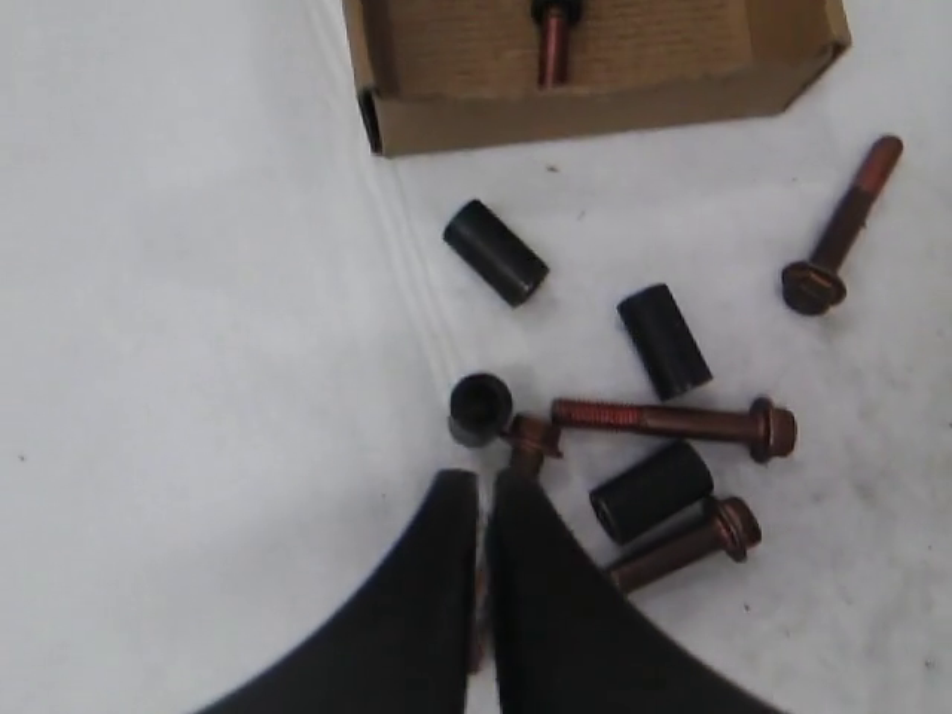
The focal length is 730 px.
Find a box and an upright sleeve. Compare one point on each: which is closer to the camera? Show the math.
Box: pixel (595, 113), depth ≈ 24.4 cm
Upright sleeve: pixel (479, 409), depth ≈ 20.5 cm
Compare the depths: 20.5 < 24.4
Closer to the camera: upright sleeve
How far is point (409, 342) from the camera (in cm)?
24.0
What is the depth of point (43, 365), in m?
0.23
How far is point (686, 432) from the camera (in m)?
0.23
